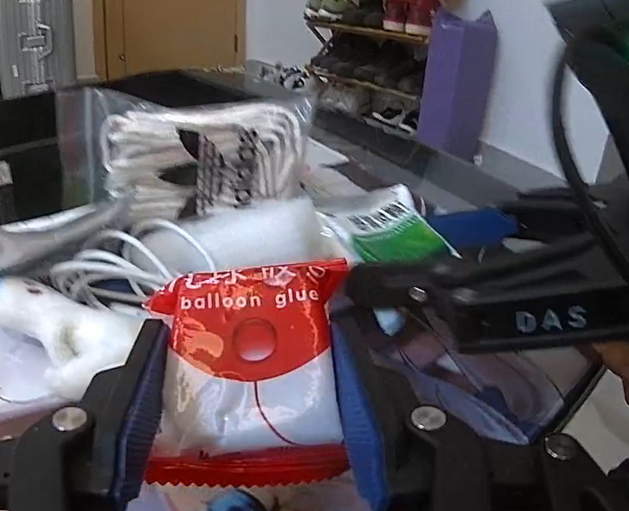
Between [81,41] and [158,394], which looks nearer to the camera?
[158,394]

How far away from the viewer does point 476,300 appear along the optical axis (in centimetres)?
13.1

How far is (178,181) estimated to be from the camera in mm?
201

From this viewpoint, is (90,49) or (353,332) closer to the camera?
(353,332)

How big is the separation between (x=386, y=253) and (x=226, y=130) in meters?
0.09

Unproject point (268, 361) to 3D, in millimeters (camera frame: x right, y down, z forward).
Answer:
(-11, 26, 112)

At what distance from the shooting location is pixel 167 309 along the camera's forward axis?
4.68 inches

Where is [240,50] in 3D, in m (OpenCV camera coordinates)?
(-0.437, -1.267, 2.615)

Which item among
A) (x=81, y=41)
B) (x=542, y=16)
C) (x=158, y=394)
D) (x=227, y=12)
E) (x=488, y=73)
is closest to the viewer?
(x=158, y=394)

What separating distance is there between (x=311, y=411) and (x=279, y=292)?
0.110 ft

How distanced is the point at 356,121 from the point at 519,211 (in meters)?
0.33

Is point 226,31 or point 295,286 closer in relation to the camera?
point 295,286

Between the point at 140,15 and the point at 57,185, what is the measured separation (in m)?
2.43

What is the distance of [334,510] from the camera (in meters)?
0.13

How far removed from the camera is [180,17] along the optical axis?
226.2 centimetres

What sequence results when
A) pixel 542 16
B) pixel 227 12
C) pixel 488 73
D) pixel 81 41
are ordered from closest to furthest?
pixel 542 16 < pixel 488 73 < pixel 81 41 < pixel 227 12

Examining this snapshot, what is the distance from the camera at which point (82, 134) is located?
0.18 meters

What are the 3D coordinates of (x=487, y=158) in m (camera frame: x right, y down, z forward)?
(0.665, -0.351, 1.636)

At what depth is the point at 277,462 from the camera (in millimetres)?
105

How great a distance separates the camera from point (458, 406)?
173 millimetres

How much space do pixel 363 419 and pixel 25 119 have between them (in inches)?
11.23

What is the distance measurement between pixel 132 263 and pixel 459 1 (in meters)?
1.73

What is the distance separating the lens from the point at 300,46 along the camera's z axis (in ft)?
7.44
